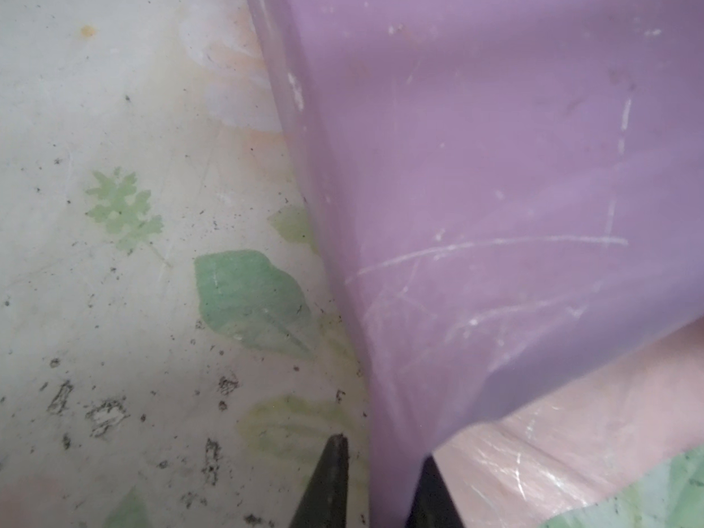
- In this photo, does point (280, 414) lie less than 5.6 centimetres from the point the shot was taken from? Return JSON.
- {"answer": false}
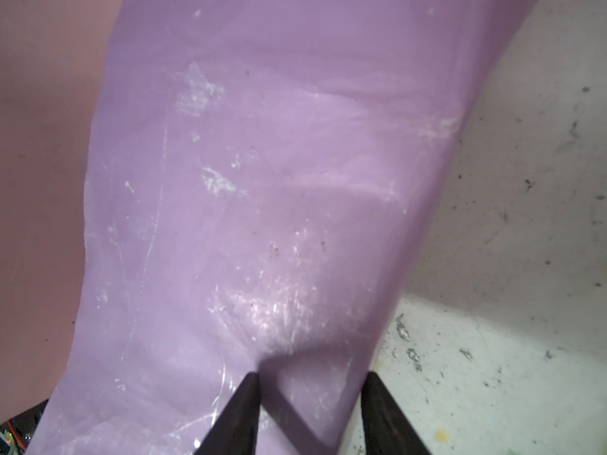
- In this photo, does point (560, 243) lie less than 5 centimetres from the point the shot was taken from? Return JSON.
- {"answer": false}
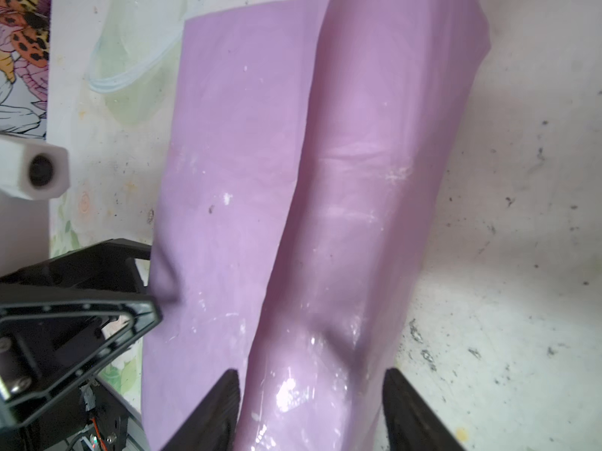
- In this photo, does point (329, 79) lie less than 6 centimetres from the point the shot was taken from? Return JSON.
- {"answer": false}
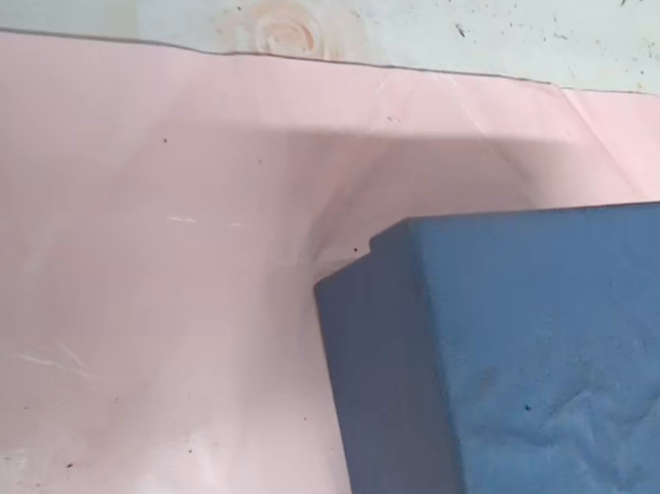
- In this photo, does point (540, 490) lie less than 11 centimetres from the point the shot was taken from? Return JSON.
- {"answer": false}
